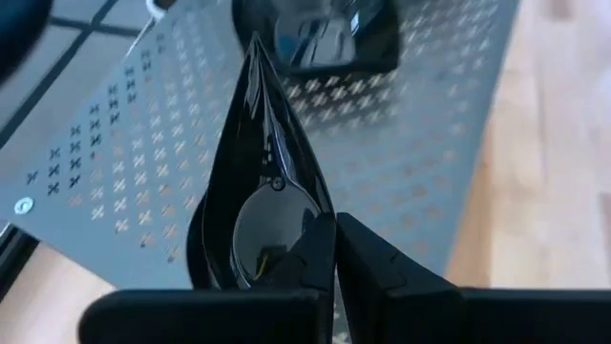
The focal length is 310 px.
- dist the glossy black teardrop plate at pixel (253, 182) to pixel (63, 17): 228.5 cm.
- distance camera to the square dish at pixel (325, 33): 17.6 cm.
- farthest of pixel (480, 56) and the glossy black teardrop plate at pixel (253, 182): Pixel (480, 56).
